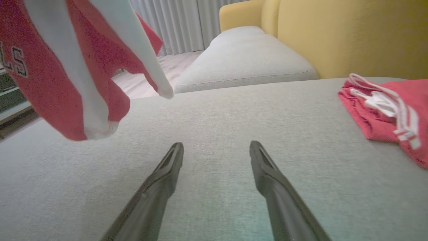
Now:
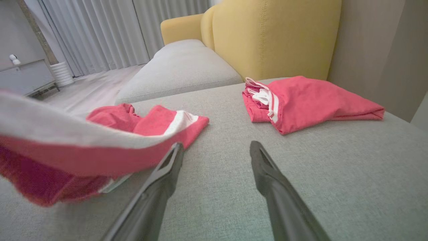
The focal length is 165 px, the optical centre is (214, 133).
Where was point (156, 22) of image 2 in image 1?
[214, 7]
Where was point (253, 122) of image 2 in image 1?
[371, 139]
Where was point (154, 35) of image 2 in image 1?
[211, 22]
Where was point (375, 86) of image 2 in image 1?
out of view
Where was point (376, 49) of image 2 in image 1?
out of view
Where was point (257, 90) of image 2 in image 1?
[367, 93]
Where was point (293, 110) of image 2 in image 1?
out of view
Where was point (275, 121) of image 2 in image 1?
[414, 146]
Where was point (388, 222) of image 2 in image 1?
out of view
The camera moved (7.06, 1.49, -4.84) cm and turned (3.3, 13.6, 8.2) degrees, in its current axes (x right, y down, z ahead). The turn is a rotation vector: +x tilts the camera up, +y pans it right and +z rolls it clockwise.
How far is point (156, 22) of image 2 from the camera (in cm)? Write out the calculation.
Same point in image 1: (214, 7)
Lens distortion: small
Corrected for the turn = (214, 7) rotated by (-3.3, -13.6, -8.2) degrees = (157, 21)
Parallax in x = 157 - 156 = 1 px, too small to triangulate
Depth ~ 319.2 cm
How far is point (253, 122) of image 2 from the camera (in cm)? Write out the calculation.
Same point in image 1: (371, 139)
Lens distortion: too large to triangulate
Depth ~ 28.0 cm
